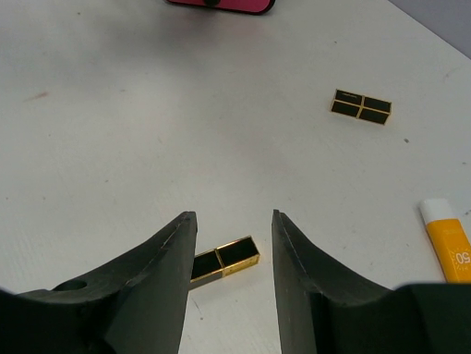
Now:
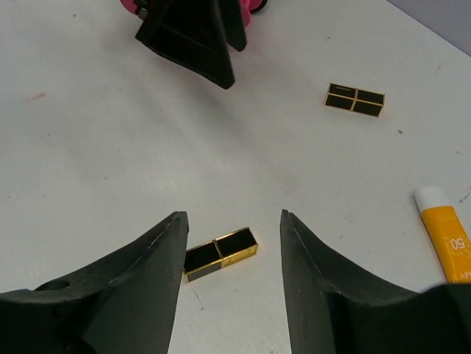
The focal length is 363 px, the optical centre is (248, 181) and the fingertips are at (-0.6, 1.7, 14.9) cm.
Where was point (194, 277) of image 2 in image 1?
[194, 286]
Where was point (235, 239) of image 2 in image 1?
[237, 248]
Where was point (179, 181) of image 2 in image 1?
[181, 186]
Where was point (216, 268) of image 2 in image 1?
[217, 277]
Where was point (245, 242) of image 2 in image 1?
[247, 251]
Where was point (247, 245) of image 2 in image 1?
[248, 254]
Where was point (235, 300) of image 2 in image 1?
[236, 311]
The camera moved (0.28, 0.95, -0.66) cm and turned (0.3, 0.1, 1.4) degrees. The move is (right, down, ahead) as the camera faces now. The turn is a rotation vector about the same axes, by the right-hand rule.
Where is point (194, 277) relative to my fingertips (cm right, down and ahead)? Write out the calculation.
Same point in image 1: (194, 286)
Lens distortion: small
With the camera's turn undone = (194, 286) rotated by (-0.3, -0.1, -1.4) degrees = (196, 289)
Disparity in y = 289 - 277 = 12 px
Pixels from centre = 289 - 181 = 108 px
Depth = (focal length * move down - pixels from centre * move ahead) / disparity = (363 * 0.95 - 108 * (-0.66)) / 12 = (344.85 - (-71.28)) / 12 = 416.13 / 12 = 34.7 cm
Right of the camera = (x - centre x) * depth / focal length = (194 - 248) * 34.7 / 363 = -5.2 cm
Down from the camera = (y - centre y) * depth / focal length = (277 - 181) * 34.7 / 363 = 9.2 cm
Offset = (right, down, depth) - fingertips = (-5.2, 9.2, 34.7) - (-0.6, 1.7, 14.9) = (-4.6, 7.5, 19.8) cm
Would closing now pinch that exact spot? no
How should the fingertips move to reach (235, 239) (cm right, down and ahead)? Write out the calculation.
Same point in image 1: (237, 248)
Lens distortion: small
With the camera's turn undone = (237, 248) rotated by (-0.3, -0.1, -1.4) degrees = (238, 250)
Disparity in y = 250 - 239 = 11 px
Pixels from centre = 250 - 181 = 69 px
Depth = (focal length * move down - pixels from centre * move ahead) / disparity = (363 * 0.95 - 69 * (-0.66)) / 11 = (344.85 - (-45.54)) / 11 = 390.39 / 11 = 35.5 cm
Right of the camera = (x - centre x) * depth / focal length = (235 - 248) * 35.5 / 363 = -1.3 cm
Down from the camera = (y - centre y) * depth / focal length = (239 - 181) * 35.5 / 363 = 5.7 cm
Offset = (right, down, depth) - fingertips = (-1.3, 5.7, 35.5) - (-0.6, 1.7, 14.9) = (-0.7, 4.0, 20.6) cm
Would closing now pinch that exact spot? no
